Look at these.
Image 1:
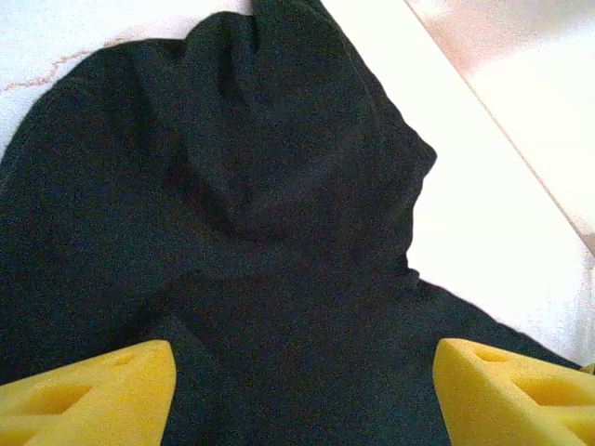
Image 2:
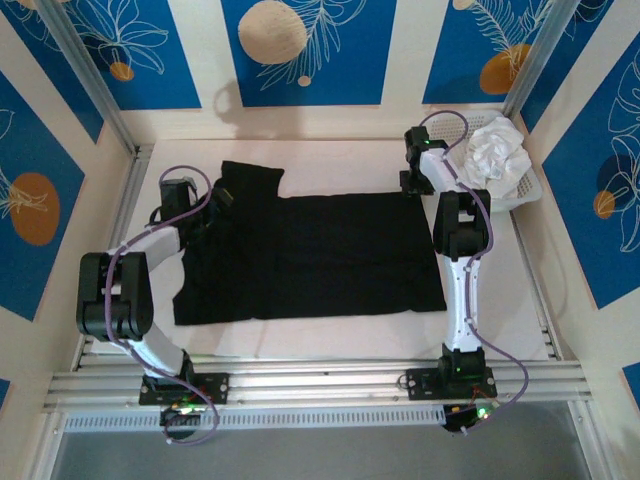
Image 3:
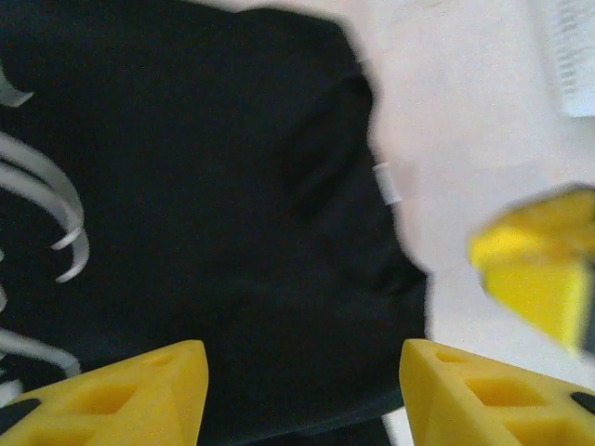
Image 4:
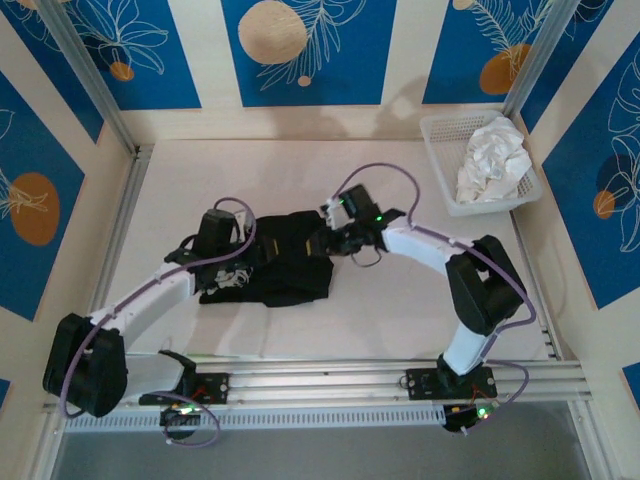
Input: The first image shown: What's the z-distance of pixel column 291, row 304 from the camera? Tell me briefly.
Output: The depth is 19.8 centimeters.
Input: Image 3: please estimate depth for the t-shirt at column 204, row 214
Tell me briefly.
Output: I'd estimate 17.3 centimeters.
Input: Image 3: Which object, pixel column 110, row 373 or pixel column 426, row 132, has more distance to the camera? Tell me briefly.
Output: Pixel column 426, row 132 is deeper.
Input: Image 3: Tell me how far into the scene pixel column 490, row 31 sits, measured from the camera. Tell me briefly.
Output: Looks like 40.3 centimeters.
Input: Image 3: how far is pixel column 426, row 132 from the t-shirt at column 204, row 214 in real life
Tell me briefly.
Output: Roughly 22.3 centimeters in a straight line.
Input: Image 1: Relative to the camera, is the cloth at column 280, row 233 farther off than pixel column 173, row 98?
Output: yes
